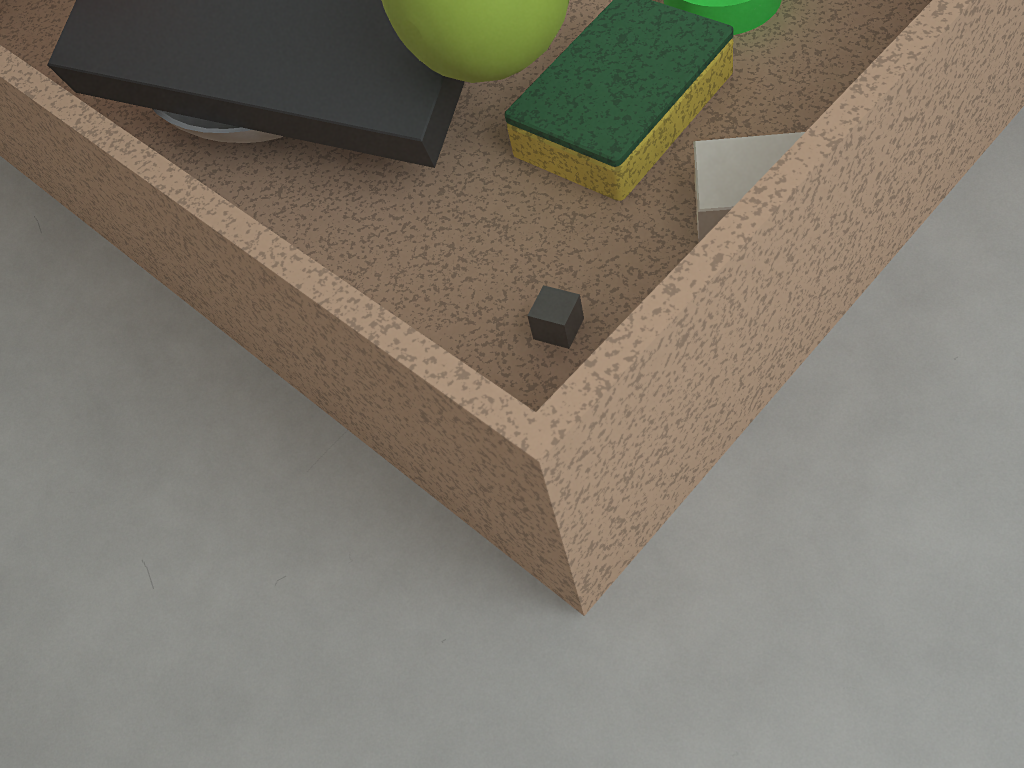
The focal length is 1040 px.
### depth of the sponge located at 620,94
That's 0.499 meters.

### For this image, determine the depth of pixel 469,612.
About 0.401 meters.

### how far the sponge located at 620,94 from pixel 145,331
It comes to 0.258 meters.

